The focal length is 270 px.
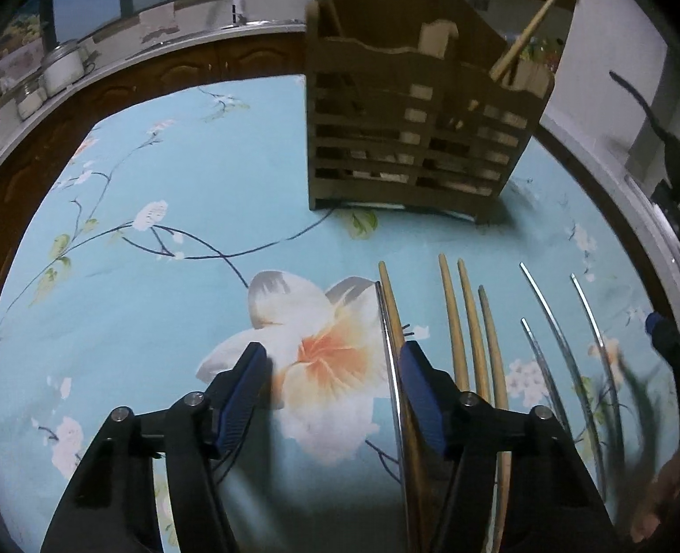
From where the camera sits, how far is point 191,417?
0.064m

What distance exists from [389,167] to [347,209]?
44mm

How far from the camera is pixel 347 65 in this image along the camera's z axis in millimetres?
105

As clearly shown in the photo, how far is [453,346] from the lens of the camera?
5.49 inches

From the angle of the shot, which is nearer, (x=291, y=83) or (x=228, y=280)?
(x=228, y=280)

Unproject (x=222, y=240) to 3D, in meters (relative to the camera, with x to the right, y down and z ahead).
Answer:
(-0.076, -0.024, 0.165)

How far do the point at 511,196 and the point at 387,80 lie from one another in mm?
191

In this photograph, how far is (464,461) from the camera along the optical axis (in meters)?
0.053

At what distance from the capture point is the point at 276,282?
0.501 feet

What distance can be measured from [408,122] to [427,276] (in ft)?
0.307

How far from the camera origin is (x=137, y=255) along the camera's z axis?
152mm

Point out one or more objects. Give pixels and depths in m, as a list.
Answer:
- bamboo chopstick (390, 296): 0.153 m
- blue floral table (167, 296): 0.139 m

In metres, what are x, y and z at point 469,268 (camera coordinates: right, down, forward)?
(0.089, -0.005, 0.172)

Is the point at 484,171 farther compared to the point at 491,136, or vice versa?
the point at 484,171

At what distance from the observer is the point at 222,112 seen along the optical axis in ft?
0.899

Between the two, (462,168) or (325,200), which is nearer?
(462,168)

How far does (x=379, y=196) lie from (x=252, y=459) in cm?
17.4

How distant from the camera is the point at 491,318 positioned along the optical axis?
152mm
